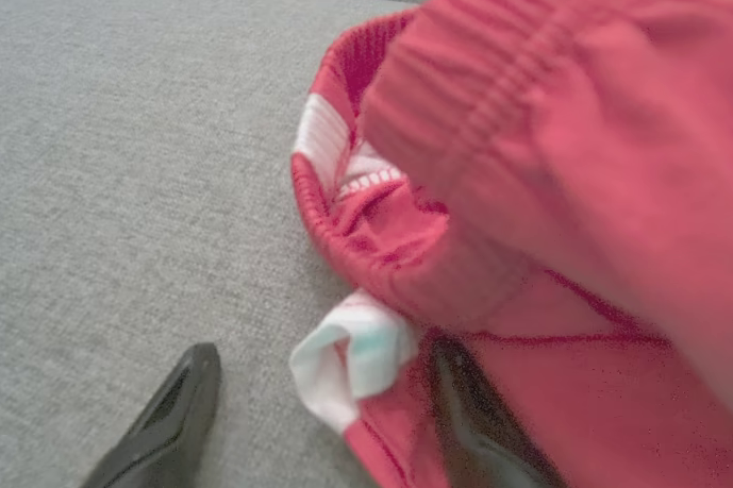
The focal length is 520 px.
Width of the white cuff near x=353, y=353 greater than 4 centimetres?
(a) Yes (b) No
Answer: (b)
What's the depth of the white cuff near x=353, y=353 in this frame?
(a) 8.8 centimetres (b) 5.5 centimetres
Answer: (a)
